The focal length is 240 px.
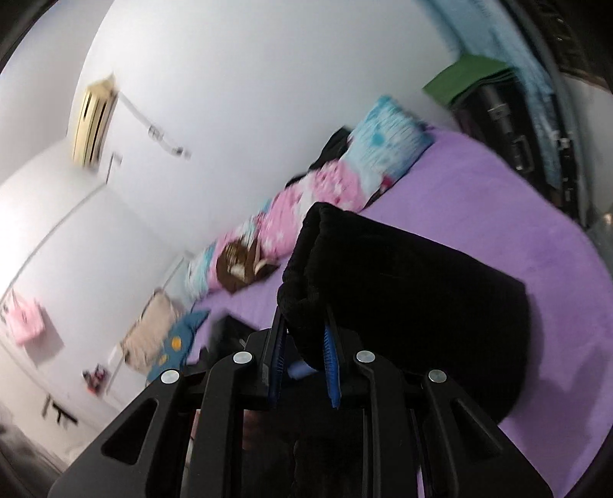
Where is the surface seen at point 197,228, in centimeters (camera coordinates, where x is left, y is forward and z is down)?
(84.2, 177.2, -23.7)

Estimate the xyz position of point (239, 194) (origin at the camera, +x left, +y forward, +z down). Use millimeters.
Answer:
(409, 1480, -419)

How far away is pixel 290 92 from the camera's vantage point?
3.231ft

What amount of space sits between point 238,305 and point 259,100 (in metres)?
1.097

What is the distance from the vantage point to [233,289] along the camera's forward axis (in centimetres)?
130.2

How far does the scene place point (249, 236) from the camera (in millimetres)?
1343

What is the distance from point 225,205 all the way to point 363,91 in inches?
45.21

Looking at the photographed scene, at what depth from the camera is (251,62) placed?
0.875 meters

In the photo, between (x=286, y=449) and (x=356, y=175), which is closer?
(x=286, y=449)

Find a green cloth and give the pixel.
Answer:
(471, 74)

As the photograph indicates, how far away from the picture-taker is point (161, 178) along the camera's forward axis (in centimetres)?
148.2

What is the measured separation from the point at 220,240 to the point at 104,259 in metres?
1.071

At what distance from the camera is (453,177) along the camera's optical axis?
1.752 feet

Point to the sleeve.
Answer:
(422, 291)

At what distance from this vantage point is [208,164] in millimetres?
1357

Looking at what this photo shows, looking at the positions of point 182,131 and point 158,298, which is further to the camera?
point 158,298

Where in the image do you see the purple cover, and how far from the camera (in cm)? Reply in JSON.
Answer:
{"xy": [498, 215], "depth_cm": 35.1}

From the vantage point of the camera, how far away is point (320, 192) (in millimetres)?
985

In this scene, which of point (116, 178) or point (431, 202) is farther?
point (116, 178)

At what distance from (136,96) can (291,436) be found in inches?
76.59
